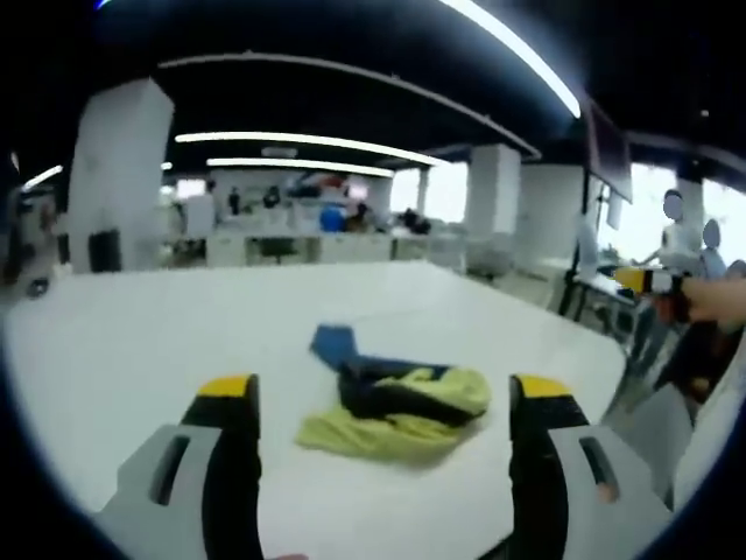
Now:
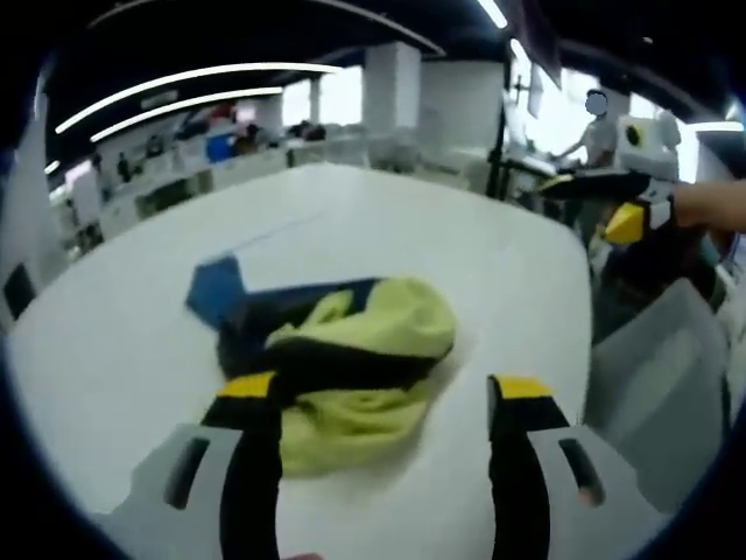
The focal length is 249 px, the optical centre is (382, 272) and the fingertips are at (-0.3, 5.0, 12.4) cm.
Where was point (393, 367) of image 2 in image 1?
[445, 412]
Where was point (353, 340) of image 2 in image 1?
[429, 392]
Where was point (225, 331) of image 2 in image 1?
[346, 373]
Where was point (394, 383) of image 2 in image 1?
[444, 421]
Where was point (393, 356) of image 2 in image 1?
[447, 405]
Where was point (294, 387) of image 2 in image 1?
[386, 410]
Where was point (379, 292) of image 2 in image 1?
[450, 373]
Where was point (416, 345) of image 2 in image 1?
[462, 403]
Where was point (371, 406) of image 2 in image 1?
[428, 428]
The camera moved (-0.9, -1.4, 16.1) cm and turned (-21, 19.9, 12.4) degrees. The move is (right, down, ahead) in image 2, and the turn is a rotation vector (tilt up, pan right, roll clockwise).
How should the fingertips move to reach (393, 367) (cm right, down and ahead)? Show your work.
In image 1: (445, 412)
Lens distortion: too large to triangulate
Depth by eye ≈ 17.4 cm
Right of the camera ≈ 0.8 cm
Down from the camera ≈ 7.1 cm
From the fingertips = (right, down, depth) − fingertips = (0.8, 7.1, 17.4) − (-0.3, 5.0, 12.4) = (1.1, 2.1, 5.0) cm
Would the fingertips close on that exact spot? no
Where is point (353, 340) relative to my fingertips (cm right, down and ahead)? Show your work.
In image 1: (429, 392)
Lens distortion: too large to triangulate
Depth by eye ≈ 17.2 cm
Right of the camera = (x − centre x) × depth / focal length = (353 − 382) × 17.2 / 249 = -2.0 cm
Down from the camera = (y − centre y) × depth / focal length = (340 − 272) × 17.2 / 249 = 4.7 cm
From the fingertips = (right, down, depth) − fingertips = (-2.0, 4.7, 17.2) − (-0.3, 5.0, 12.4) = (-1.7, -0.3, 4.8) cm
Would the fingertips close on that exact spot? no
